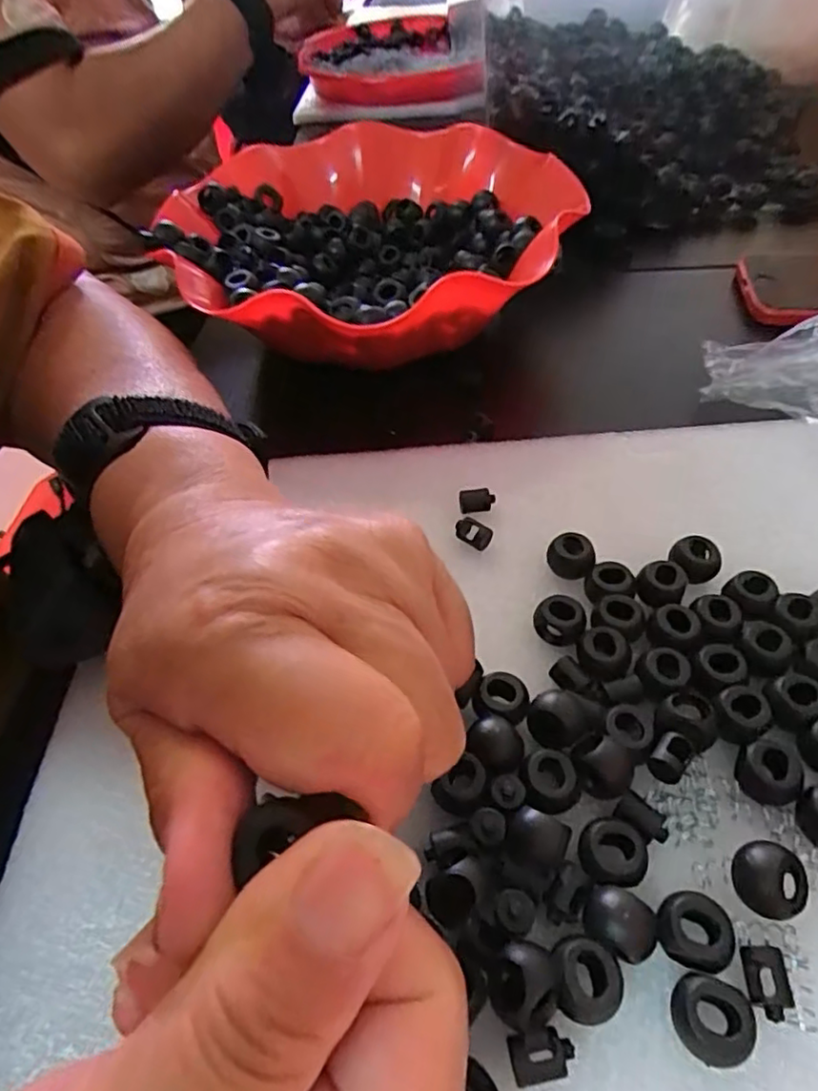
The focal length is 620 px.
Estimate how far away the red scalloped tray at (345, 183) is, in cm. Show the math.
Edges: (178, 289), (588, 197)
True size: about 23.9 cm
Size in pixels = sqrt((588 - 178)^2 + (289 - 197)^2) = 420 px
Depth = focal length * true size / size in pixels = 620 * 23.9 / 420 = 35.3 cm
